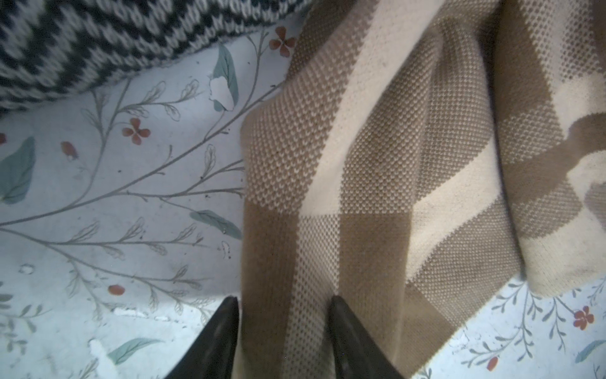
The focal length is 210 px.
Tell me whether the checked scarf at pixel (377, 163) is left or right of the end effector. Tell me briefly.
Easy: right.
Please estimate how far the checked scarf at pixel (377, 163) lies ahead of the gripper tips along its pointing axis. I need it in cm. Tell me briefly.
About 3 centimetres.
In image space from the wrist cam, does the gripper go up or down toward the checked scarf at pixel (377, 163)? Tell me briefly.
Direction: up.
